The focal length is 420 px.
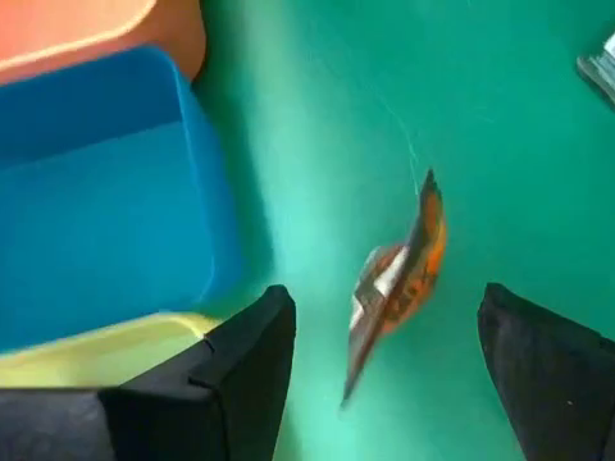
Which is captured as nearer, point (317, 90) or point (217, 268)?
point (217, 268)

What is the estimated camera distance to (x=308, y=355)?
23.6cm

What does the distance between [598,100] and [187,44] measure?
239mm

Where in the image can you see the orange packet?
(401, 277)

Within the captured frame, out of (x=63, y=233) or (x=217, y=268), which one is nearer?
(x=217, y=268)

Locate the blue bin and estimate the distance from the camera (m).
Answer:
[86,219], 0.269 m

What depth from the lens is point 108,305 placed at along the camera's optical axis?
25.9cm

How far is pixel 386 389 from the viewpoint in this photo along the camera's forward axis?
226 millimetres

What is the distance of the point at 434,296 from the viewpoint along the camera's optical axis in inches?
9.01

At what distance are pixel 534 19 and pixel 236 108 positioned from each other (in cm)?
19.2

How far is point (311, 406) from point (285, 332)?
0.160 m

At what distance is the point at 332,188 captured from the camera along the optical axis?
0.247 meters

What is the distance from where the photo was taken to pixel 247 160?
0.846 ft

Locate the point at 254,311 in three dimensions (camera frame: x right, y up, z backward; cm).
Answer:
(-1.1, -1.7, -8.8)

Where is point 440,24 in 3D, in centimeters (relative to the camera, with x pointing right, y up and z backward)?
(8.2, 12.8, -25.0)

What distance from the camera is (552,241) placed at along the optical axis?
22.2 centimetres

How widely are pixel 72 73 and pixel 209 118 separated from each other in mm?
78

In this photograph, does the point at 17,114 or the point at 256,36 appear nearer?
the point at 17,114

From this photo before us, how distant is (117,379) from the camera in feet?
0.821
